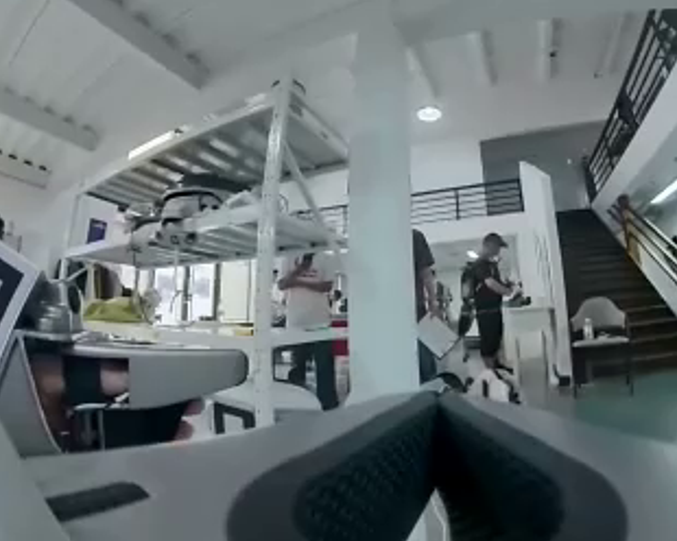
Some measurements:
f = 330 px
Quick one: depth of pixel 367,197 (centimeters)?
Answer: 129.2 centimeters
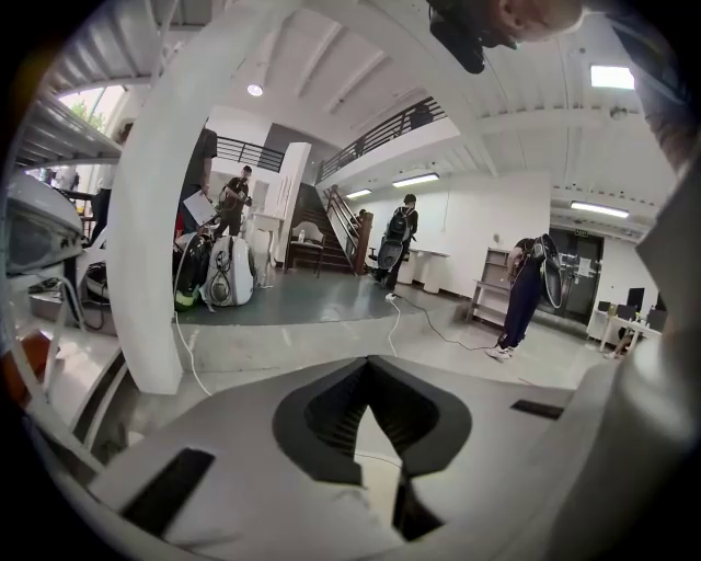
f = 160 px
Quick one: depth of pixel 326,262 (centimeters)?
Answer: 284.5 centimeters
